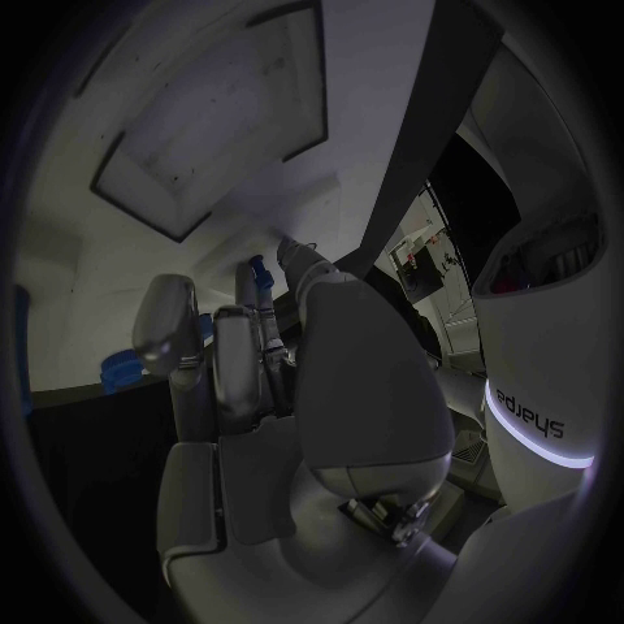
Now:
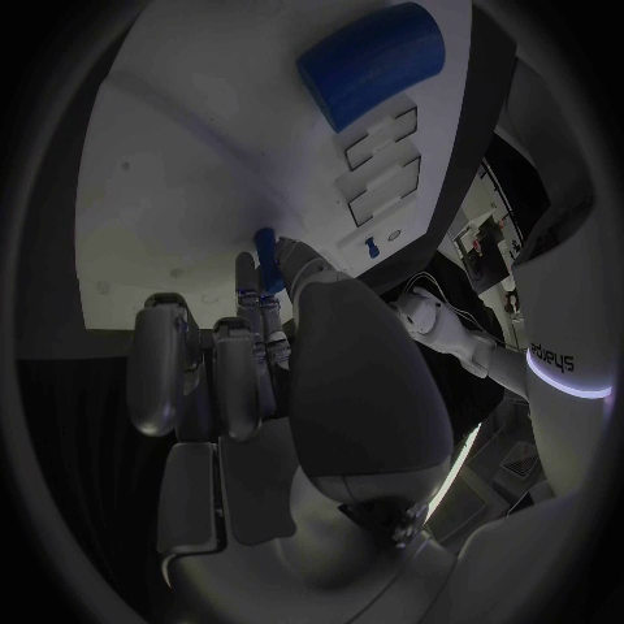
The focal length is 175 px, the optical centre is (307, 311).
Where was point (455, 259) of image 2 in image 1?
[390, 272]
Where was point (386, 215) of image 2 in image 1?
[277, 214]
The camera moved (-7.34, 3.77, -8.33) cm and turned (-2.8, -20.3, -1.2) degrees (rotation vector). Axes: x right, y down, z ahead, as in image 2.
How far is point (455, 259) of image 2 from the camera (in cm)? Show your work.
In image 1: (390, 272)
Lens distortion: too large to triangulate
Depth ~ 112.9 cm
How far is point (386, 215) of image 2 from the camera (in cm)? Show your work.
In image 1: (277, 214)
Lens distortion: too large to triangulate
Depth ~ 17.9 cm
